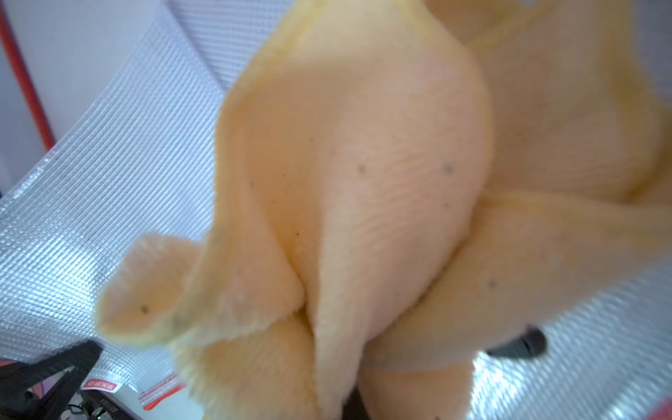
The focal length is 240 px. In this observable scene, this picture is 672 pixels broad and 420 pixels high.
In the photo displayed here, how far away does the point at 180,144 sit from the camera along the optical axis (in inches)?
5.48

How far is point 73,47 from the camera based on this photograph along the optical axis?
0.162 metres

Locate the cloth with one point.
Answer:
[363,181]

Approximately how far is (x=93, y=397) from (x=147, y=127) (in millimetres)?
468

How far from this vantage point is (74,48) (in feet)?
0.530

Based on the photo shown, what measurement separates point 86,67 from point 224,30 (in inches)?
5.08

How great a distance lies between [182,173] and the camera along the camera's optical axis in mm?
144

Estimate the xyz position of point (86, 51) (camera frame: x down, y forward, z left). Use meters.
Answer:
(-0.099, 0.157, 0.162)

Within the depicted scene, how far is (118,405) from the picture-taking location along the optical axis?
348 millimetres

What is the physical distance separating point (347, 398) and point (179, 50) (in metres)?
0.164

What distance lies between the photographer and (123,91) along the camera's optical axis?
0.149 m

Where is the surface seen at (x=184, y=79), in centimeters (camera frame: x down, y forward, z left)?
(-6.6, 12.7, 7.7)

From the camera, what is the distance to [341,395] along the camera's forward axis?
0.069 meters

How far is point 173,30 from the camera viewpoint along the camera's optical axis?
0.400 feet
